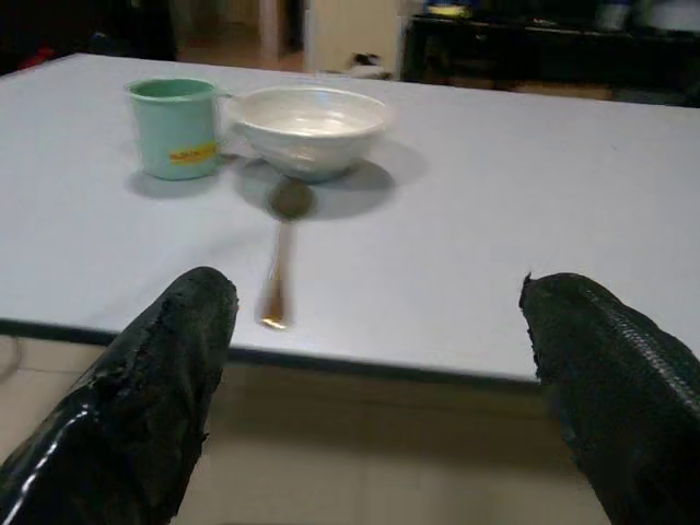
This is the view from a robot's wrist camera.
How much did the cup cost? Can't tell from the photo.
How far from the camera would you say the spoon near (281, 246) is? Depth: 33.8 cm.
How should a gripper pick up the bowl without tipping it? Grip it gently by the rim and keep it level while lifting.
What's the z-distance of pixel (300, 200) from the camera? Looks like 39.6 cm.
If I'm looking through this camera, how far away is pixel (183, 363)? Close to 7.3 cm.
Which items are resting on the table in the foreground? A light green cup, a whitish bowl and a spoon are on the table.
Camera-to-pixel (210, 258) range? Pixel (210, 258) sits about 31.9 cm away.
